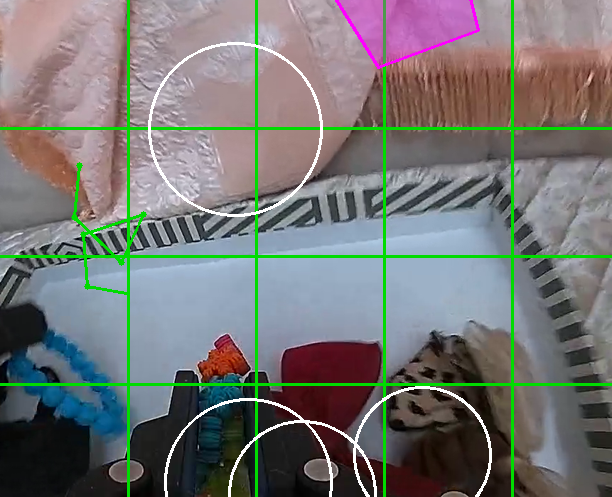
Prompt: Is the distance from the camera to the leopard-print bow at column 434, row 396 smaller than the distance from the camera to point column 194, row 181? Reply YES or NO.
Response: YES.

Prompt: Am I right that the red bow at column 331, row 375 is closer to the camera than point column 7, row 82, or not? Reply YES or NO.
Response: YES.

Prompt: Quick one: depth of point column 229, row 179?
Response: 32.4 cm.

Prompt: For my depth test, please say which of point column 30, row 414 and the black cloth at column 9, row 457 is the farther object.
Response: Point column 30, row 414.

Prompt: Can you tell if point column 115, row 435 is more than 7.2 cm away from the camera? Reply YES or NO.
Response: YES.

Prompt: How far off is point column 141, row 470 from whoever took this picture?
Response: 6.8 cm.

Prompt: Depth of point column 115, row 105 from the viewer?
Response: 30.5 cm.

